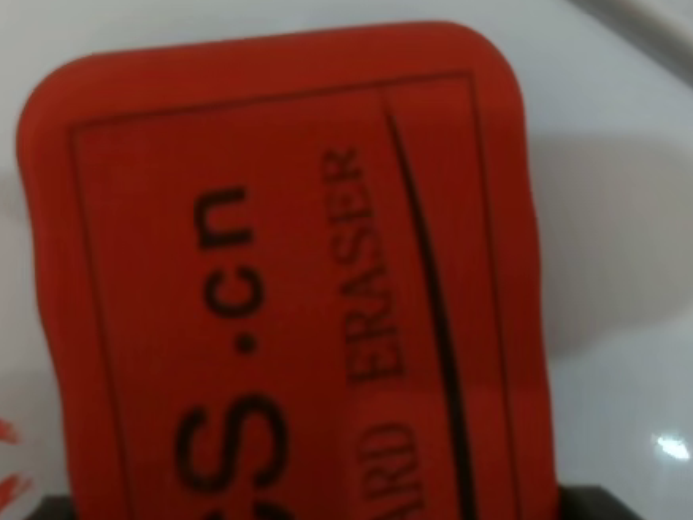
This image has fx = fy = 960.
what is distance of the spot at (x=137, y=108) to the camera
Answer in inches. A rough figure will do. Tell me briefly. Approximately 4 inches.
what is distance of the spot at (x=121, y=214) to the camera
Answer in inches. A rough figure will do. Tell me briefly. Approximately 4 inches.
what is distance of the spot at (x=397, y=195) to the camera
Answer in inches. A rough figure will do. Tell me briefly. Approximately 4 inches.
